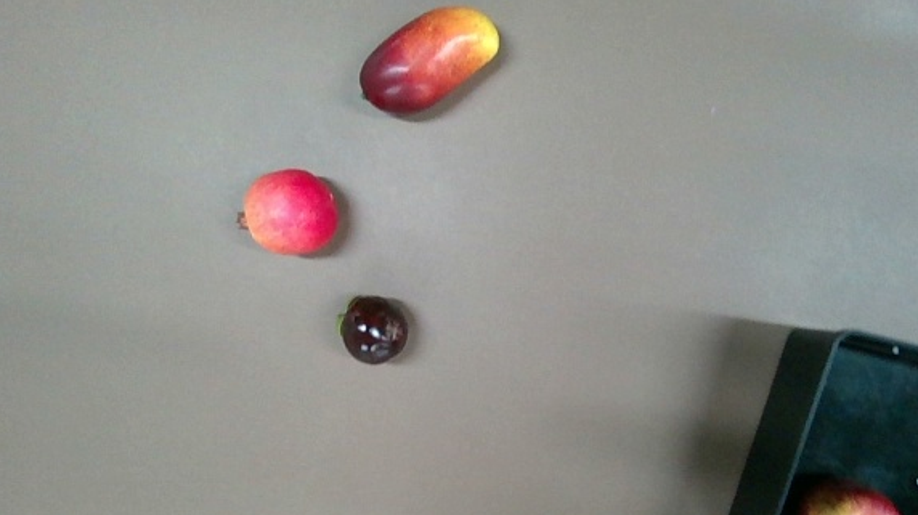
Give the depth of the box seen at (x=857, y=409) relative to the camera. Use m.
Roughly 0.556 m.
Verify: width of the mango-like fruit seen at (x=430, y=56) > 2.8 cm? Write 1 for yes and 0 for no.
1
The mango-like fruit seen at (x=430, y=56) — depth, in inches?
Roughly 19.6 in.
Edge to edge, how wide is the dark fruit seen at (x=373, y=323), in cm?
Roughly 5.7 cm.
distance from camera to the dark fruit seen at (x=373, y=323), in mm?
Roughly 537 mm.
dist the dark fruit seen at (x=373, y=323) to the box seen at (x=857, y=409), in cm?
Roughly 44.0 cm.
